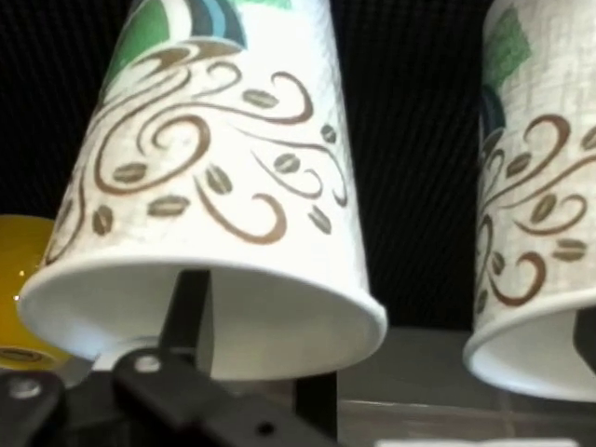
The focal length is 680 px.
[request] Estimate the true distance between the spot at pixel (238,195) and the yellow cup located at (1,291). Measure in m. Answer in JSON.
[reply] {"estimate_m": 0.241}
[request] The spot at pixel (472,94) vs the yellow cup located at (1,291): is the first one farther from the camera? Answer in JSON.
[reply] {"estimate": false}
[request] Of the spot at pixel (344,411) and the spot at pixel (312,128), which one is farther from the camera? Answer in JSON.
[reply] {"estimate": "spot at pixel (344,411)"}
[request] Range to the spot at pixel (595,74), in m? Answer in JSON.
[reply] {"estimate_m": 0.173}
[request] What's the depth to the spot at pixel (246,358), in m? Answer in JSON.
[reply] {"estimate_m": 0.189}
